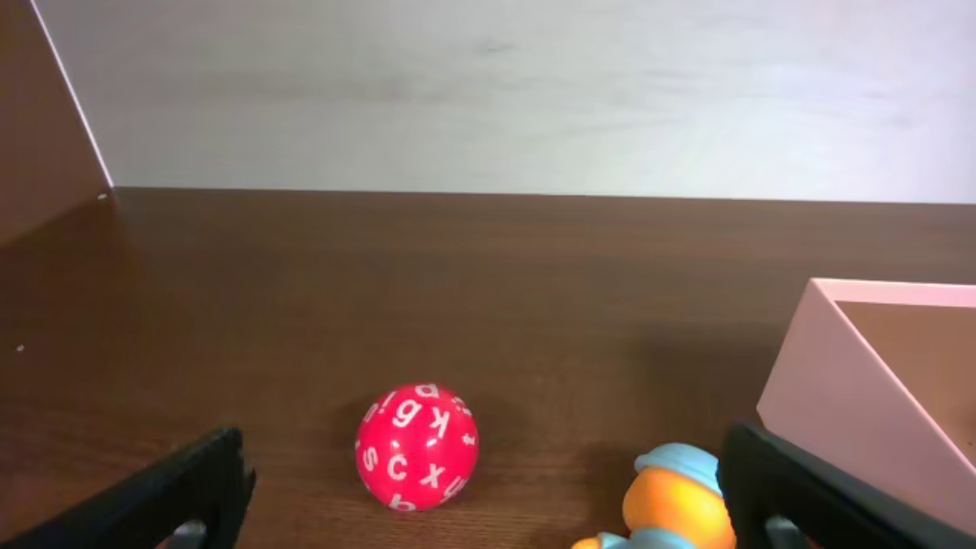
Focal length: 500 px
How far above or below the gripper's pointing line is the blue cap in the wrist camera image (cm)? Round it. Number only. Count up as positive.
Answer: -11
